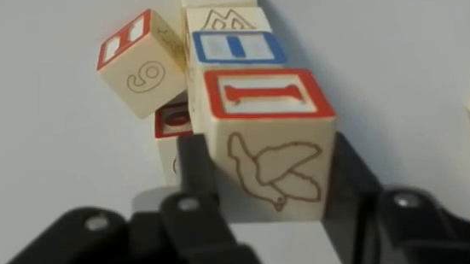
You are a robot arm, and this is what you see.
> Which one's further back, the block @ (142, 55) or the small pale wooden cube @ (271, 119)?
The block
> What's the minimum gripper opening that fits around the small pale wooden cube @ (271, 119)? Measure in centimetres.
Around 3.1 cm
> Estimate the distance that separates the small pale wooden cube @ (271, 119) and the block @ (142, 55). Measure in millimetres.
Around 111 mm
